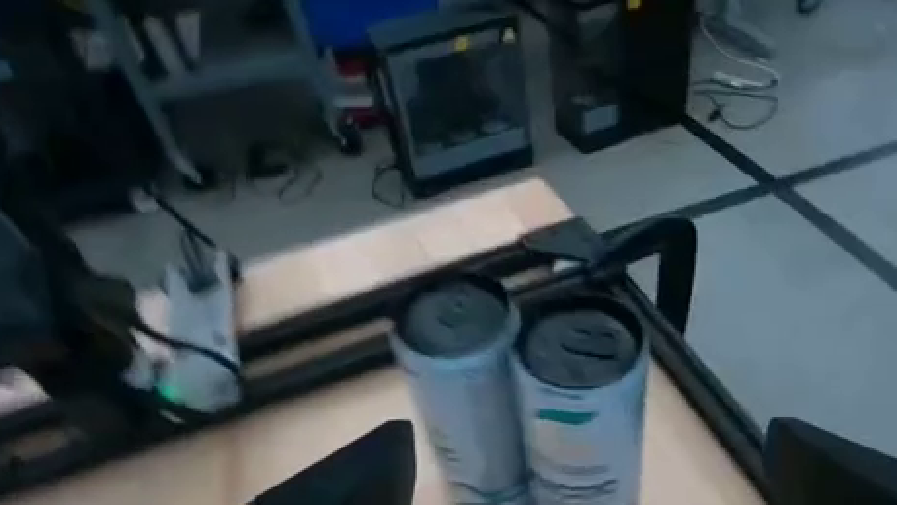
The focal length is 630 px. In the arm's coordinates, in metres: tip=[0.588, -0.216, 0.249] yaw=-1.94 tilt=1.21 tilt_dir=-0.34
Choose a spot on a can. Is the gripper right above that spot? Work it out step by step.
Can: pixel (582, 348)
Where the gripper would land: below the image
Gap right in the image ≈ 0.002 m
Gap up in the image ≈ 0.120 m
Image right, in the arm's axes = (cos(yaw), sin(yaw)) = (cos(-1.94), sin(-1.94)) = (-0.361, -0.933)
Image up, in the arm's axes = (-sin(yaw), cos(yaw)) = (0.933, -0.361)
Move = gap right × image right + gap up × image up = 0.002 × (-0.361, -0.933) + 0.120 × (0.933, -0.361) = (0.111, -0.045) m
Target = tip + move = (0.588, -0.216) + (0.111, -0.045) = (0.699, -0.261) m
Distance to move = √(0.111² + (-0.045)²) = 0.120 m
Lined up (within 0.02 m)? 0.120 ≥ 0.02, so no
